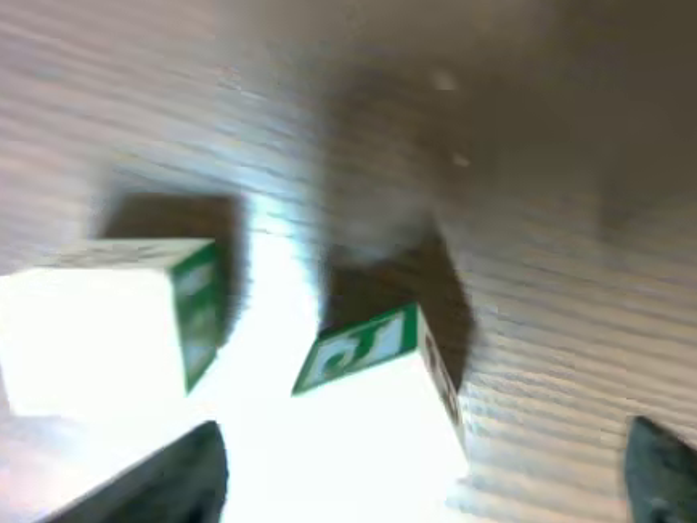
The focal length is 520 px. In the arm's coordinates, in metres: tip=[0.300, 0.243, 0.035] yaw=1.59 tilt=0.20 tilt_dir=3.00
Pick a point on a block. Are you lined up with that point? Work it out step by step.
Block: pixel (105, 316)
Where the gripper would land: (412, 421)
Error right in the picture ≈ -0.063 m
Error up in the picture ≈ 0.023 m
Picture right, in the arm's axes = (cos(yaw), sin(yaw)) = (cos(1.59), sin(1.59)) = (-0.019, 1.000)
Picture up, in the arm's axes = (-sin(yaw), cos(yaw)) = (-1.000, -0.019)
Move = error right × picture right + error up × picture up = -0.063 × (-0.019, 1.000) + 0.023 × (-1.000, -0.019) = (-0.022, -0.063) m
Goal = tip + move = (0.300, 0.243) + (-0.022, -0.063) = (0.278, 0.180) m
Length of the move = √((-0.022)² + (-0.063)²) = 0.067 m
Lined up (within 0.02 m)? 0.067 ≥ 0.02, so no
